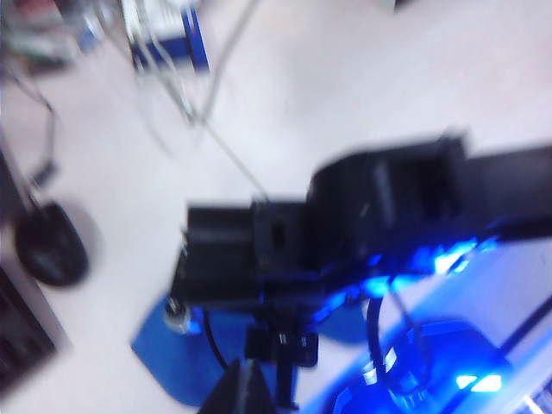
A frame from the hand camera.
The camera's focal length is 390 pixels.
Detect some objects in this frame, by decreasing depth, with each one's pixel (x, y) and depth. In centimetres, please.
- black computer mouse: [47, 244]; 42.3 cm
- blue cloth: [185, 366]; 41.3 cm
- black keyboard: [24, 343]; 39.4 cm

